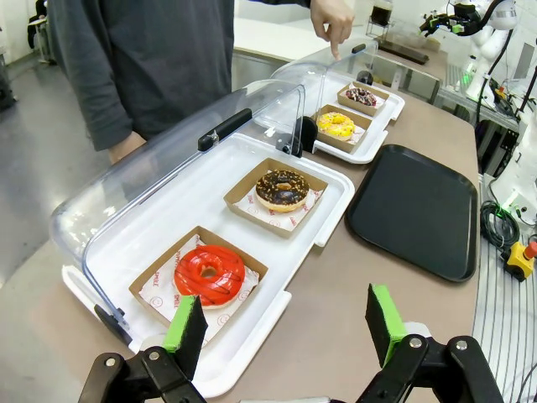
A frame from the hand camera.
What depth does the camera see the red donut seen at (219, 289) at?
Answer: The camera is 15 inches from the red donut seen at (219, 289).
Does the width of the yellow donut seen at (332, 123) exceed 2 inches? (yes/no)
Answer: Yes
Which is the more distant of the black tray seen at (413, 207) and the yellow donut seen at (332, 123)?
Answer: Probably the yellow donut.
